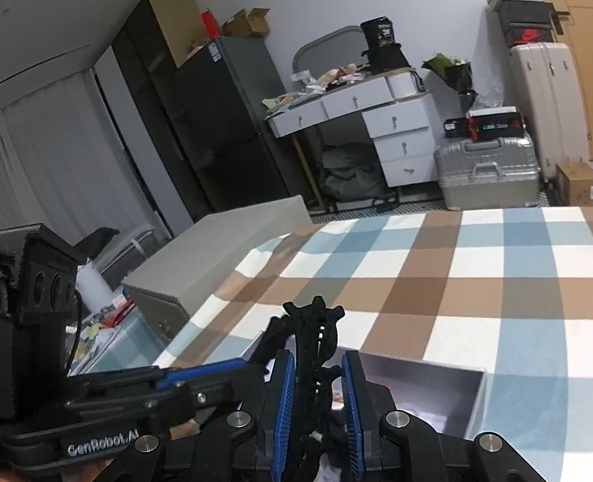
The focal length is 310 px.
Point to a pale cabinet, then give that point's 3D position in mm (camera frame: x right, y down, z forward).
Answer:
(230, 243), at (-124, 3, 570)

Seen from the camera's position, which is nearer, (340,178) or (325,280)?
(325,280)

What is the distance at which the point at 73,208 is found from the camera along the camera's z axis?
8.585 feet

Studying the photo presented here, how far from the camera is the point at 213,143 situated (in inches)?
86.62

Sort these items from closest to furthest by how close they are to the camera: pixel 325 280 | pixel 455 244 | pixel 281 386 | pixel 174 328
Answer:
pixel 281 386 < pixel 455 244 < pixel 325 280 < pixel 174 328

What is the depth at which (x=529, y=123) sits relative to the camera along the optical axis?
1105 millimetres

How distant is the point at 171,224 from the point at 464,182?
2875 millimetres

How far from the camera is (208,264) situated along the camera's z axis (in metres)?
0.524

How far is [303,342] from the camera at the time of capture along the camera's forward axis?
0.129 metres

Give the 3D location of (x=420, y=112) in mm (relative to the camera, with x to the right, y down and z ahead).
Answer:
(604, -667, 1362)

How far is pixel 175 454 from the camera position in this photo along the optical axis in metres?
0.061

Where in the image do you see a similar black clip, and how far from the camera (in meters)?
(315, 332), 0.132 meters

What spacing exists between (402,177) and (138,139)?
251.7 cm

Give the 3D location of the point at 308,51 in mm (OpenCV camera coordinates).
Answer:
(54, -1317, 1830)

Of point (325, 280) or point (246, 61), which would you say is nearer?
point (325, 280)

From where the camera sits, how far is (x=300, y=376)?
4.66 inches

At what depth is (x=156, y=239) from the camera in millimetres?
1716

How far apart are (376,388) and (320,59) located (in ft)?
7.096

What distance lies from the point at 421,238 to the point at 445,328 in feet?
0.593
